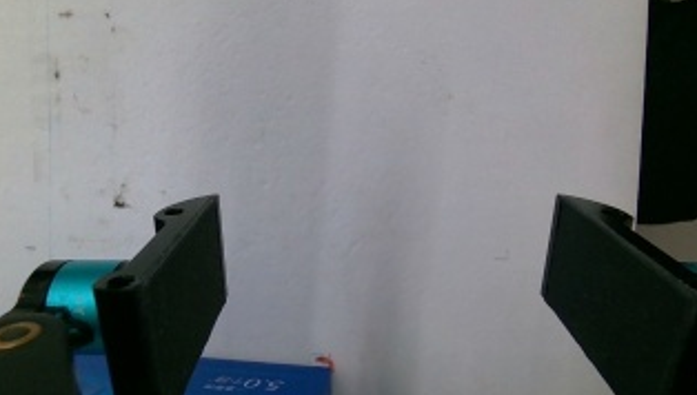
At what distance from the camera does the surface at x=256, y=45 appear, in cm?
24.3 centimetres
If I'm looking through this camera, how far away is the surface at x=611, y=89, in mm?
227 millimetres
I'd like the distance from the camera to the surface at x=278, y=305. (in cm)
24.3 centimetres
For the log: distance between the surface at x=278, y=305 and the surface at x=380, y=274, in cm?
5.4 centimetres
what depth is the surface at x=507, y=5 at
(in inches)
9.1 inches
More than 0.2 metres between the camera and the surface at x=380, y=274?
yes
